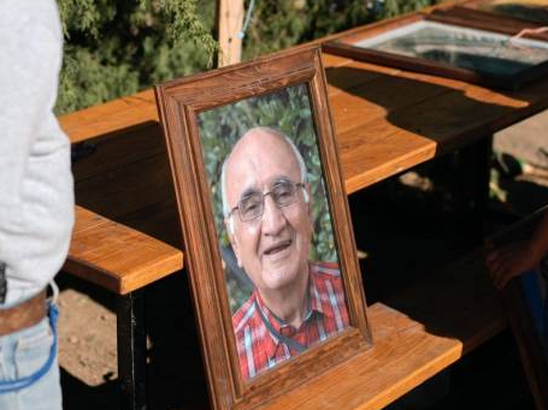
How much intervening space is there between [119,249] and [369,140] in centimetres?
82

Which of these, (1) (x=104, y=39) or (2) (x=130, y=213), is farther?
(1) (x=104, y=39)

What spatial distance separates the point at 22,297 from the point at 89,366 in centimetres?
227

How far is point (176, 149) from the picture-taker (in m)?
2.45

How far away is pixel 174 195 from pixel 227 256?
0.53ft

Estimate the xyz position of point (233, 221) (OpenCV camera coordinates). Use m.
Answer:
(-0.08, 0.03, 2.60)

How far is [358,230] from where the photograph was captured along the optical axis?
16.9 ft

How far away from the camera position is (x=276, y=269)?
8.83 ft

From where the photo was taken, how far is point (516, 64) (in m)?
3.74

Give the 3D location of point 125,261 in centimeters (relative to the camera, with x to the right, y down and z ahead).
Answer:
(-29, 11, 257)

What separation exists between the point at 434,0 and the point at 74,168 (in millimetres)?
2335

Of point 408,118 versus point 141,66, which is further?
point 141,66

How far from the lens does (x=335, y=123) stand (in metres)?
3.32

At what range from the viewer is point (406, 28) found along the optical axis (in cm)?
417

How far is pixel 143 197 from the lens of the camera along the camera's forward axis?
2888 mm

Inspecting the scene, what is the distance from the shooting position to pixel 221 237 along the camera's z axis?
2.57 meters

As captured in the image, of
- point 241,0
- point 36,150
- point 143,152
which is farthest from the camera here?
point 241,0

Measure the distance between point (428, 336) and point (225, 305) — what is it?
712 mm

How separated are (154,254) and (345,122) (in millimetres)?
900

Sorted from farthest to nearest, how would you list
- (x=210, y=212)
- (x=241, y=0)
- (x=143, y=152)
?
(x=241, y=0) → (x=143, y=152) → (x=210, y=212)

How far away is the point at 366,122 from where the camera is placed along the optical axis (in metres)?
3.32

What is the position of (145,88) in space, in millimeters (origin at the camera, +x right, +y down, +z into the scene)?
(-464, -424, 4698)

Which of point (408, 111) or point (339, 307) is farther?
point (408, 111)
